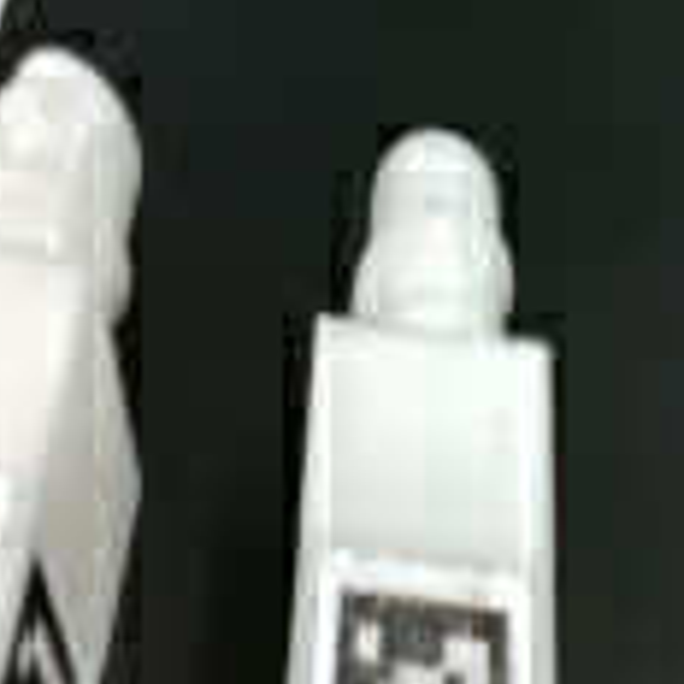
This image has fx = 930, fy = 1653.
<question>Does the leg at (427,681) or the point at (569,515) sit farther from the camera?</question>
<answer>point at (569,515)</answer>
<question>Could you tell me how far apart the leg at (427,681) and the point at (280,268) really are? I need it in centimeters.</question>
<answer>7.2</answer>
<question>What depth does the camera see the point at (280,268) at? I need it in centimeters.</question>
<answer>16.4</answer>
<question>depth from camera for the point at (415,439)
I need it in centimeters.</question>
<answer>11.2</answer>
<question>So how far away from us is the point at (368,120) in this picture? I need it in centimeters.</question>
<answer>17.7</answer>
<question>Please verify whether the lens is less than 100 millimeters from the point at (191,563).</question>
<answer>no</answer>
